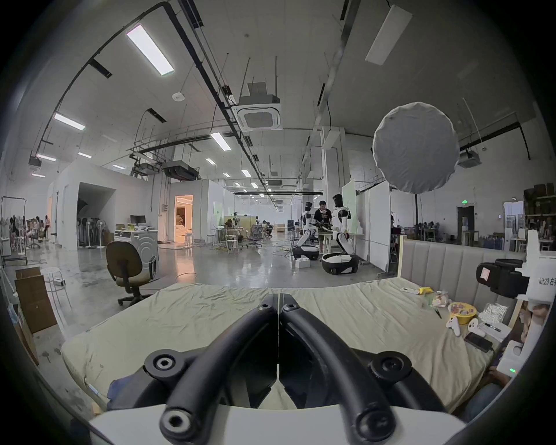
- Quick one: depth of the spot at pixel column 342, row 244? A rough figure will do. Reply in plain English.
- Somewhere near 3.1 meters.
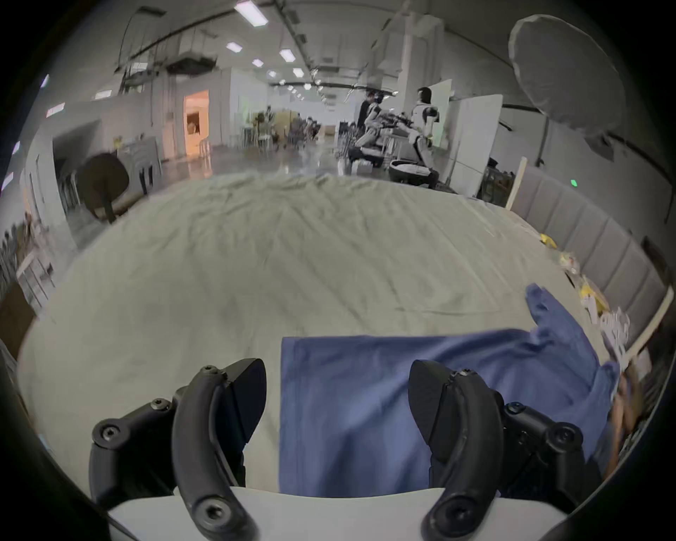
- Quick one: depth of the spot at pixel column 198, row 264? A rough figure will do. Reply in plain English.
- Somewhere near 0.3 meters.
